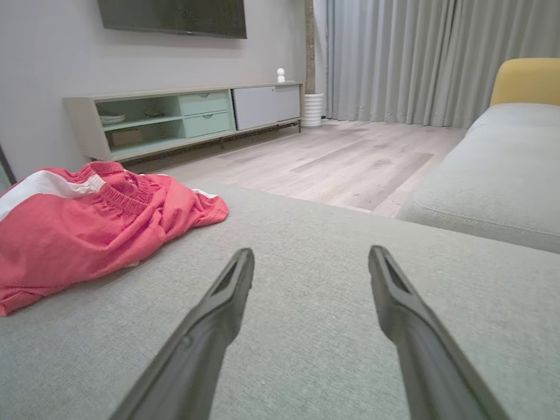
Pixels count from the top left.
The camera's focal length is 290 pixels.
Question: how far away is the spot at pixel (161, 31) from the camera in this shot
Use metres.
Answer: Approximately 2.149 m.

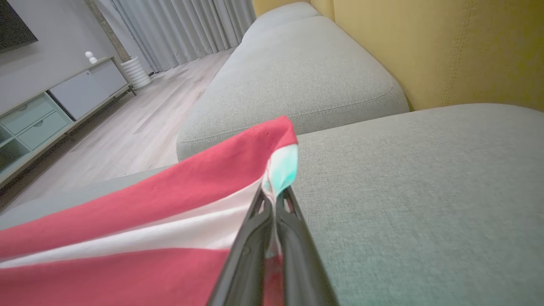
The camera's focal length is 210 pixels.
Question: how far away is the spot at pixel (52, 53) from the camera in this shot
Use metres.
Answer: Approximately 2.050 m.

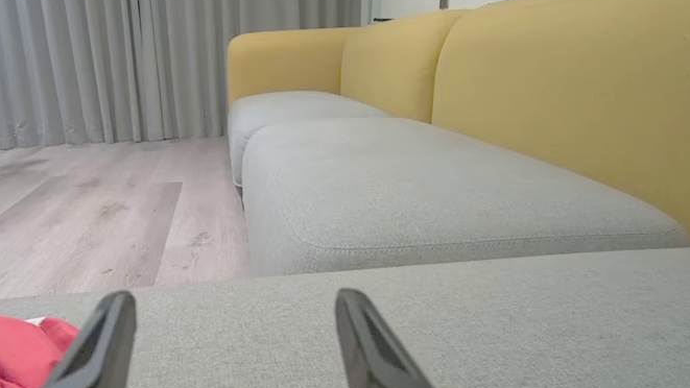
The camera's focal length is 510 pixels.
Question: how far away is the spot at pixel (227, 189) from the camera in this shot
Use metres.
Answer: Approximately 2.249 m.

